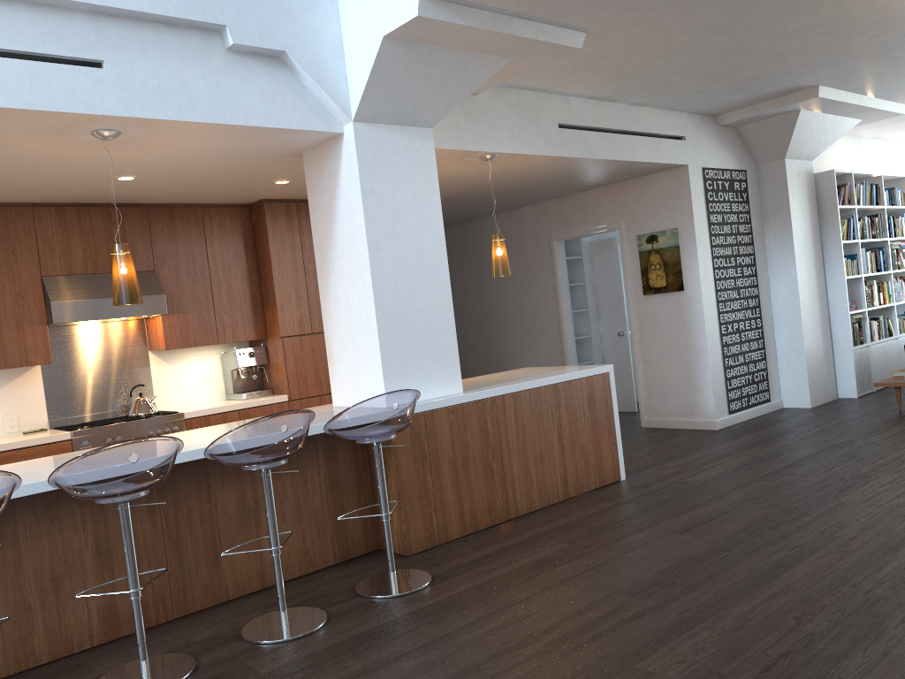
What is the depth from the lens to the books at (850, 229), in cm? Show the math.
Edge pixels: (853, 215), (853, 239)
Real size parallel to the image plane: about 26.9 cm
Size in pixels = 239 - 215 = 24 px
Focal length: about 780 px
Distance = focal length * real size / size in pixels = 780 * 26.9 / 24 = 874.2 cm
